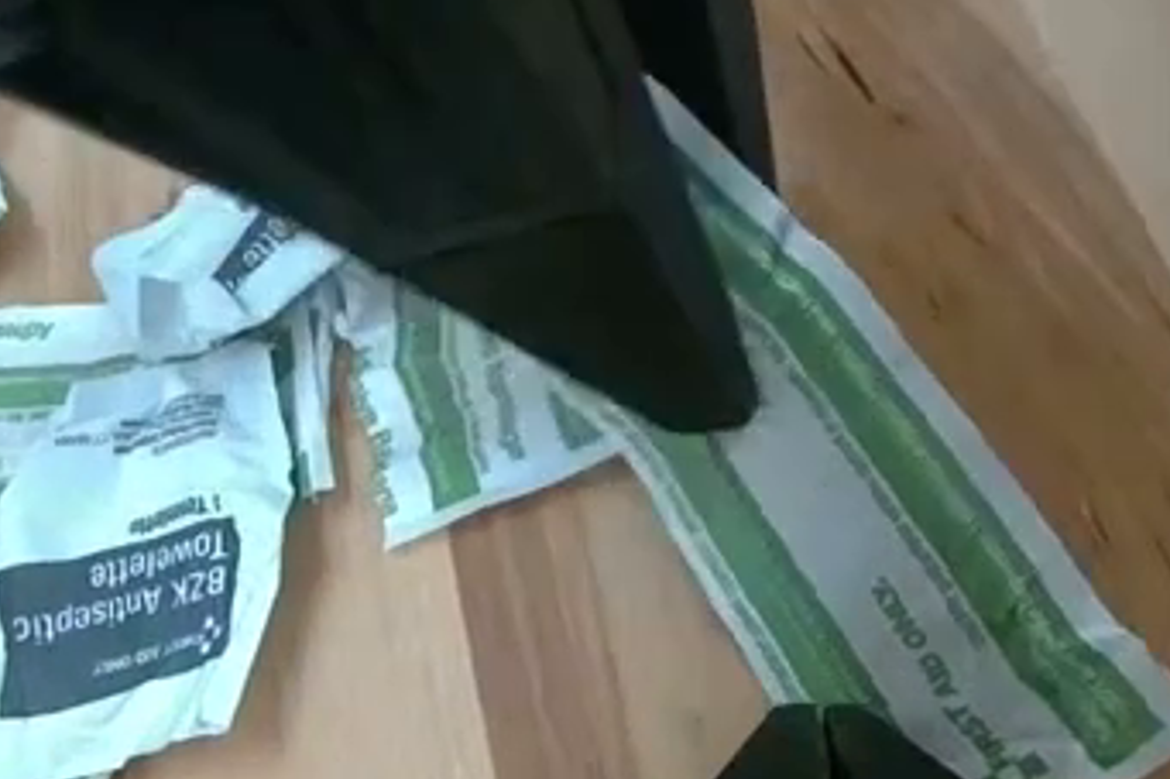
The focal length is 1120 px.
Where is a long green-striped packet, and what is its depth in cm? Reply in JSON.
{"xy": [907, 605], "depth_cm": 11.3}
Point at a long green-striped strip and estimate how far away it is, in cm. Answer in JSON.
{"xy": [1061, 664], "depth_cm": 10.6}
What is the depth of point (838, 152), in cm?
13.5
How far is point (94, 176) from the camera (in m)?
0.184
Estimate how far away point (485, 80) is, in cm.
8.0
